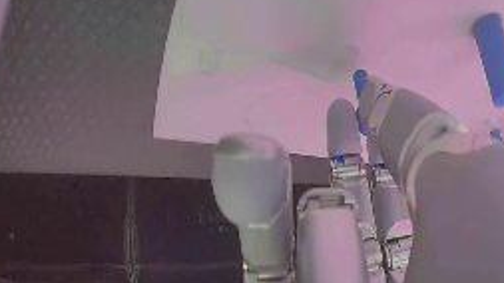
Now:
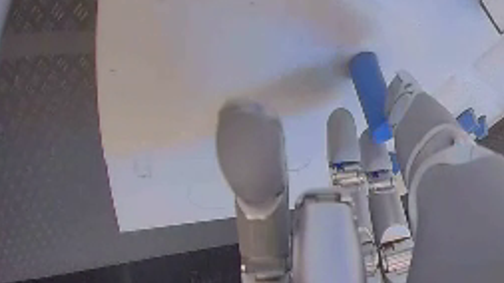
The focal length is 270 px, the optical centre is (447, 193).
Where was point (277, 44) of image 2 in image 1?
out of view
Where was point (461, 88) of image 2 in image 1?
out of view
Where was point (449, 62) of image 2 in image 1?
out of view
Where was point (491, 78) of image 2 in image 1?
out of view
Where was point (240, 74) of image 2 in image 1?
out of view
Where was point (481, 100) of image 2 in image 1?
out of view
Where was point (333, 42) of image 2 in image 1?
out of view
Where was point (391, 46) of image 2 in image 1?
out of view
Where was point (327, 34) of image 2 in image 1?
out of view
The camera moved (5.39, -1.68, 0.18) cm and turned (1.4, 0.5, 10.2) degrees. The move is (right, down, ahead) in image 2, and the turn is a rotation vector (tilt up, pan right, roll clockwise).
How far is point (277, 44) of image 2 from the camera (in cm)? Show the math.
Match in image 1: out of view, so can't triangulate
Estimated depth: about 10.9 cm
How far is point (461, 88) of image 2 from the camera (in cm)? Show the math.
Match in image 1: out of view, so can't triangulate
Estimated depth: about 23.4 cm
